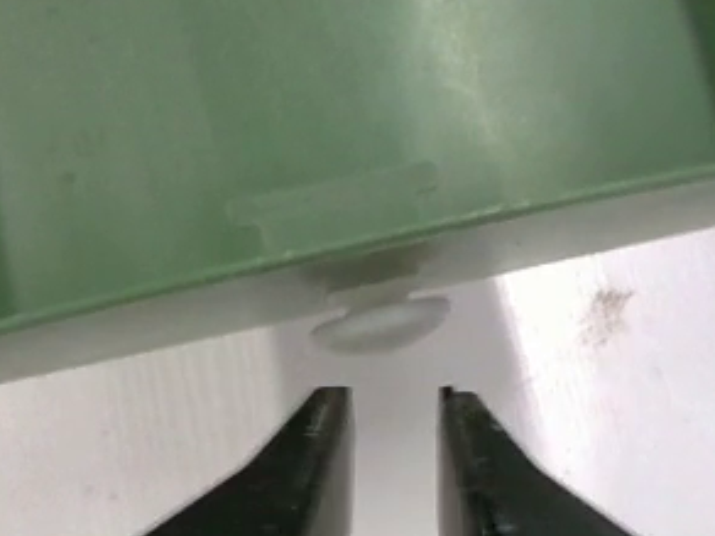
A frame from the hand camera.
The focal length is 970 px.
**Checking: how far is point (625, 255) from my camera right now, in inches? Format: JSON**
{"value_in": 12.9}

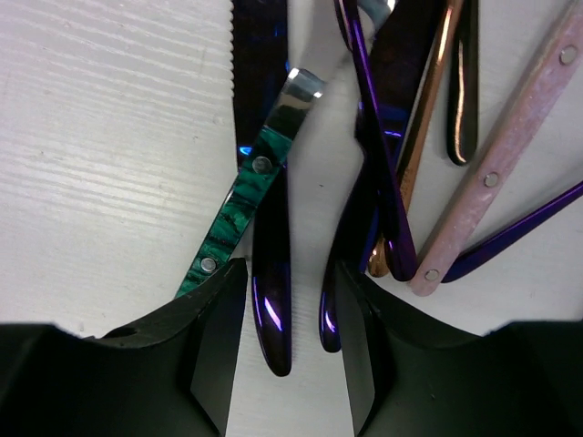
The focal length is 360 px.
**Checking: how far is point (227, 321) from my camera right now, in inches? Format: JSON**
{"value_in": 4.4}

